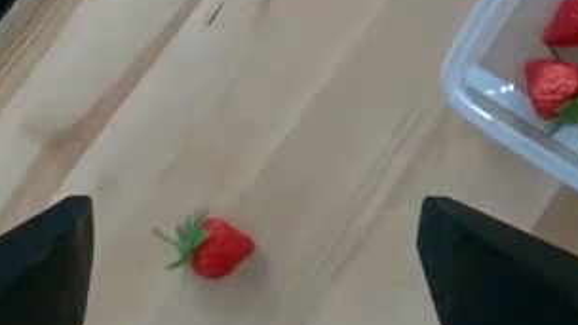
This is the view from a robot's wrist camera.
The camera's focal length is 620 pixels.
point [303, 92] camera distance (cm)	36
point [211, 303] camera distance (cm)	35
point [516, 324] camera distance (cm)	9
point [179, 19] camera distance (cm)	36
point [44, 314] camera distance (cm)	8
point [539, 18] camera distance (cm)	36
